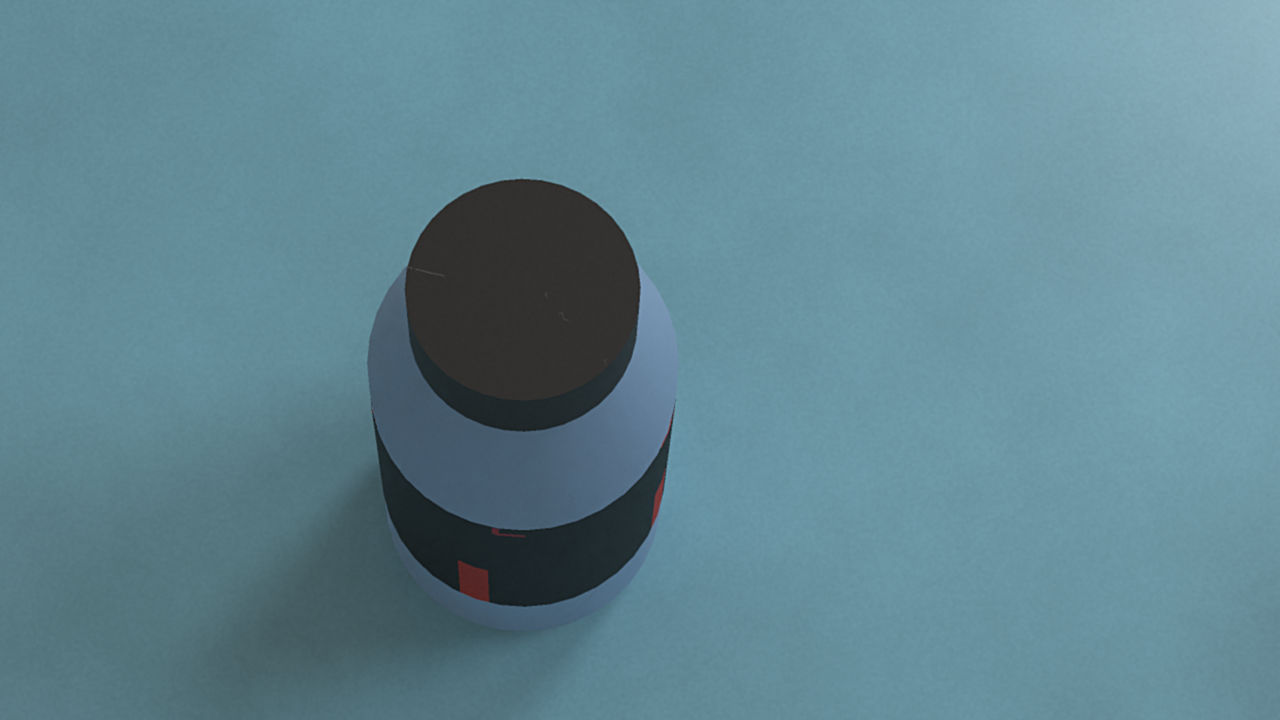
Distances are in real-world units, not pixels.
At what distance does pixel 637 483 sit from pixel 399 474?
0.107ft

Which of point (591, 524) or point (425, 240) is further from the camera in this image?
point (591, 524)

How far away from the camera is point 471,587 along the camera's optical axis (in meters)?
0.49

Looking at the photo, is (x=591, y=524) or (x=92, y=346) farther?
(x=92, y=346)

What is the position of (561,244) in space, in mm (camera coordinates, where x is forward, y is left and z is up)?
(433, 10, 15)

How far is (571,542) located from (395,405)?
0.04 meters

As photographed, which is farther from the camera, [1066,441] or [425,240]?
[1066,441]

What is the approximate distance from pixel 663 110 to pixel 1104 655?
0.11 meters

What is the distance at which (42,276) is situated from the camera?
0.53 metres

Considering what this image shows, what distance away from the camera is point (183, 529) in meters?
0.52

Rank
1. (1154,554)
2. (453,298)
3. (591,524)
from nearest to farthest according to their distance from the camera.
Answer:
1. (453,298)
2. (591,524)
3. (1154,554)

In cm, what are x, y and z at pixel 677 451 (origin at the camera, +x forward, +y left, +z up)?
(52.3, -0.6, -1.4)

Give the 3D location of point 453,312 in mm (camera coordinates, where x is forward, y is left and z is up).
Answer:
(430, 24, 6)

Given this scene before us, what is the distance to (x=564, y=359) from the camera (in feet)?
1.41

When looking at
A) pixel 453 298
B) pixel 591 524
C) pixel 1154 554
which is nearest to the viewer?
pixel 453 298

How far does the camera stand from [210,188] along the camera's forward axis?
0.54 meters

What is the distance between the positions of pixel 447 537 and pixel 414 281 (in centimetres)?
5.5

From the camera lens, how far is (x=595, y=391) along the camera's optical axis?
0.43 metres

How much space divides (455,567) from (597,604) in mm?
32

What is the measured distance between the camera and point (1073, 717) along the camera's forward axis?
511 mm

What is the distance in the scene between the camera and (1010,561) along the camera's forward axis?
0.52 meters

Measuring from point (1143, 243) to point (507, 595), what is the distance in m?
0.12

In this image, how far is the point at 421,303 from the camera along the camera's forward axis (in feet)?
1.41
